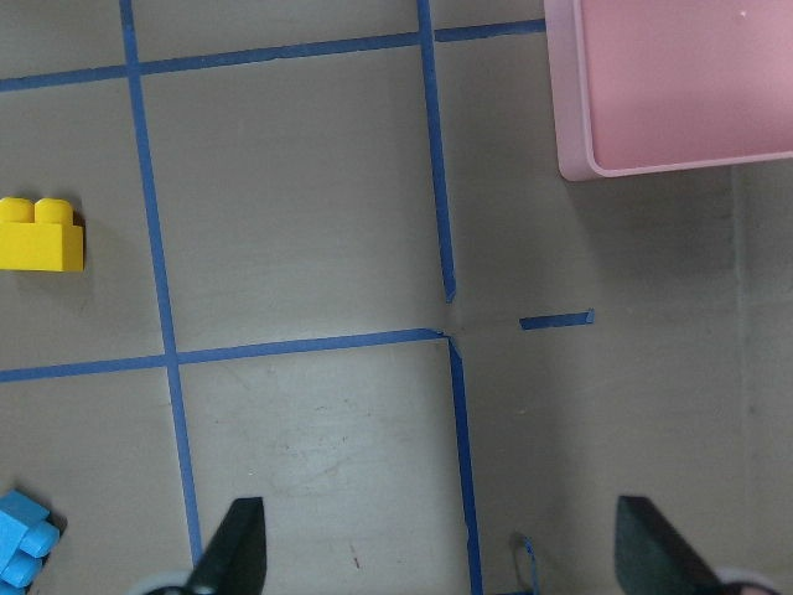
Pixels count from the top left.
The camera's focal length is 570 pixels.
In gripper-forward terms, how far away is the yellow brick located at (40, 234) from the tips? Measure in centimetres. 29.8 cm
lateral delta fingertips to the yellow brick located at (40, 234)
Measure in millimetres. left 297 mm
